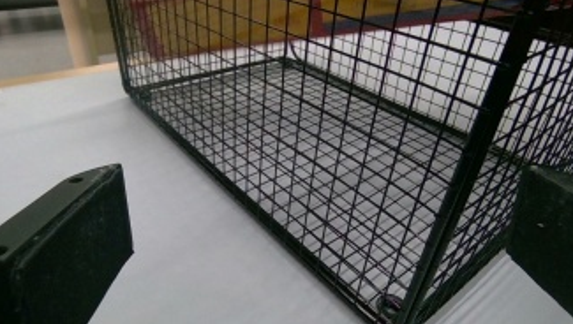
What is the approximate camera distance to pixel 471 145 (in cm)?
11.9

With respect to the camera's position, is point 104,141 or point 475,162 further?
point 104,141

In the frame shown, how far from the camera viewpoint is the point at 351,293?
0.616 ft

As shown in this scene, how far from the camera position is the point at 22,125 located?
1.046 feet

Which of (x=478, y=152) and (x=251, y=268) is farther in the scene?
(x=251, y=268)

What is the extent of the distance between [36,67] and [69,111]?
184.0 centimetres

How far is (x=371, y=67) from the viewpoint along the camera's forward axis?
0.489 metres

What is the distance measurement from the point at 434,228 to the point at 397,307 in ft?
0.208

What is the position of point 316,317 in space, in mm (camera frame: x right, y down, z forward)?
(14, 76, 184)

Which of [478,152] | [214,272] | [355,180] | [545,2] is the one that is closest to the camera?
[545,2]

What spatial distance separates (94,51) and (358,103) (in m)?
1.482

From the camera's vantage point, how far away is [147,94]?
0.355 metres

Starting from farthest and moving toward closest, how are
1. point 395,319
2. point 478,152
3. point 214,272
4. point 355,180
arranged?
point 355,180, point 214,272, point 395,319, point 478,152

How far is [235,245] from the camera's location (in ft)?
0.722

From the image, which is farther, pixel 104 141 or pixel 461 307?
pixel 104 141

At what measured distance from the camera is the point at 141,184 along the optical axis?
0.862ft

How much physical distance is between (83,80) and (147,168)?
0.623 ft

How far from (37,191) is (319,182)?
19.2 centimetres

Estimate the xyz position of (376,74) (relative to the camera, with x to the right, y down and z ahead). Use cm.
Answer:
(10.8, -10.5, 46.6)

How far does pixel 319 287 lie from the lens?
0.650ft

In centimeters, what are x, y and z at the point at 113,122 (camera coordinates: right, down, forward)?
(-15.0, -3.4, 33.0)

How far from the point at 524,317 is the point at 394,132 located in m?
0.192

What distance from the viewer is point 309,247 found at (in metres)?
0.219
